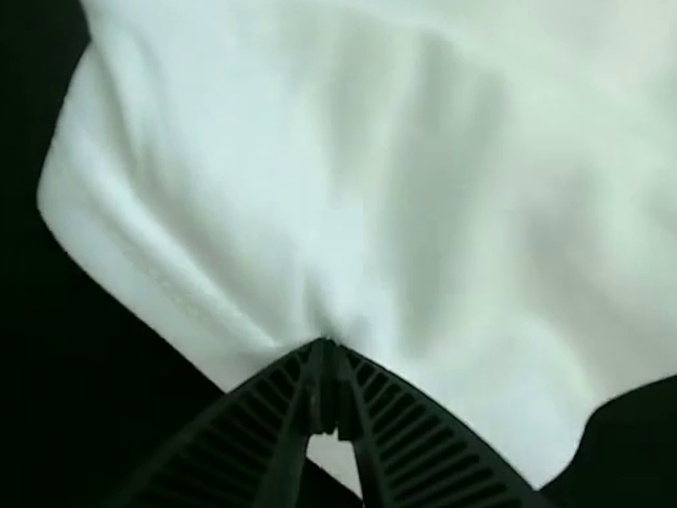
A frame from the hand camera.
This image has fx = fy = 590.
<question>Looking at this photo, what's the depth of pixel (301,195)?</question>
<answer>13.8cm</answer>
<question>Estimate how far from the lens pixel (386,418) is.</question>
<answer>10.7cm</answer>
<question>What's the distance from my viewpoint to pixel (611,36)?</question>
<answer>13.5cm</answer>
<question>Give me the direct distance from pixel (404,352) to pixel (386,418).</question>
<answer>3.9cm</answer>
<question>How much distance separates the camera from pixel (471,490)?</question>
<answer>8.9cm</answer>
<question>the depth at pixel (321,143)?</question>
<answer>13.9cm</answer>
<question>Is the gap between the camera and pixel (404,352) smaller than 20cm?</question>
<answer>Yep</answer>
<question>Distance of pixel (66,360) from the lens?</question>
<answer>13.8cm</answer>
